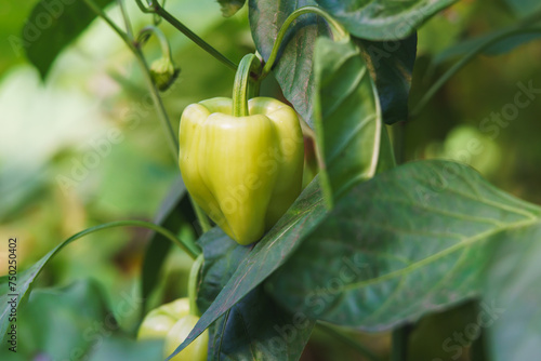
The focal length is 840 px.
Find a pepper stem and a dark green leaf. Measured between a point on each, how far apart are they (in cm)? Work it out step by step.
Pepper stem: pixel (243, 84), depth ≈ 48.7 cm
Dark green leaf: pixel (344, 118), depth ≈ 41.1 cm
Difference in the image plane ≈ 5.8 cm
Depth difference = 48.7 - 41.1 = 7.6 cm
Total distance = √(difference in the image plane² + depth difference²) = √(5.8² + 7.6²) = 9.6 cm
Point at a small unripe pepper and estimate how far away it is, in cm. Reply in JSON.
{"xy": [241, 163], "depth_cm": 47.9}
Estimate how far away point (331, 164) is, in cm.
39.7
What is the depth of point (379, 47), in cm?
48.5
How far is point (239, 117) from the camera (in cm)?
48.5
